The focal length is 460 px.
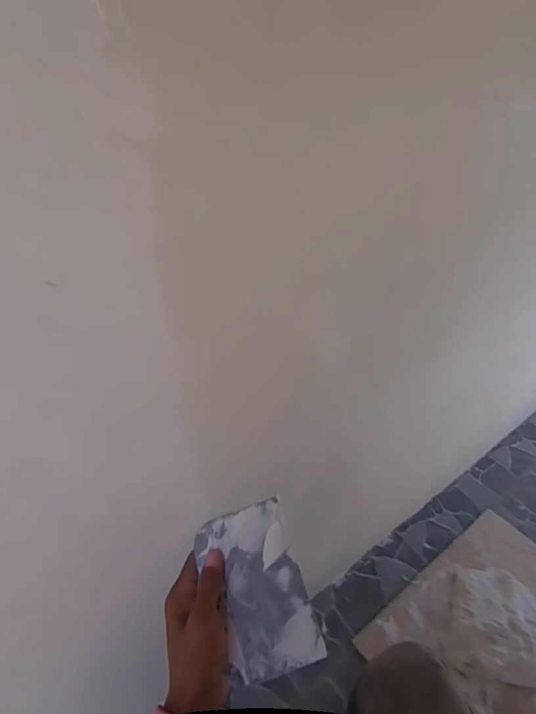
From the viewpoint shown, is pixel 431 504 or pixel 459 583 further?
pixel 431 504

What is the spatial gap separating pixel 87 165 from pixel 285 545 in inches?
14.07

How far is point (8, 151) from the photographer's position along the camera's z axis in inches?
9.28

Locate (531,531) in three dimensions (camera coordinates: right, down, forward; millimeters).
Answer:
(602, 401, 1047)

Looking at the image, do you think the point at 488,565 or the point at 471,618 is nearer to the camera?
the point at 471,618

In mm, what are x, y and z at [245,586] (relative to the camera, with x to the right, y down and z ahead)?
(-21, 213, 424)

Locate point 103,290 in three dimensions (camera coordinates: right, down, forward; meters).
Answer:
(-0.108, -0.044, 0.301)

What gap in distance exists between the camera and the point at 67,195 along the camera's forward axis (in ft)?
0.854

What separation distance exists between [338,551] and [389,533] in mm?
164

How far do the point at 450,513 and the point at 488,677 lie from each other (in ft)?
1.092

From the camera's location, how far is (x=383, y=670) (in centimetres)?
47.6

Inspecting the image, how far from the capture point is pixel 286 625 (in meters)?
0.404

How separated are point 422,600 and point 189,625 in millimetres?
696

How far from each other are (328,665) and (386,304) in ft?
2.268

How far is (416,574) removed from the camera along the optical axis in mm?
967

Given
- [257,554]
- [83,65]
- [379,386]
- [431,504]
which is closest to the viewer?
[83,65]

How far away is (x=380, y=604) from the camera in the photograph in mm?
916

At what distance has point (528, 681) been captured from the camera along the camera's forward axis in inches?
31.53

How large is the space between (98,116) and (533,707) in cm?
106.1

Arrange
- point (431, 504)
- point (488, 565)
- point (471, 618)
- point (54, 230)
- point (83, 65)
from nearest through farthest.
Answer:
point (83, 65) → point (54, 230) → point (471, 618) → point (488, 565) → point (431, 504)

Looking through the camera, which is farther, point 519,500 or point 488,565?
point 519,500

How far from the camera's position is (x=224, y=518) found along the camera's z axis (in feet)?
1.482

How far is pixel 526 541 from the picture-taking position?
101.7 cm
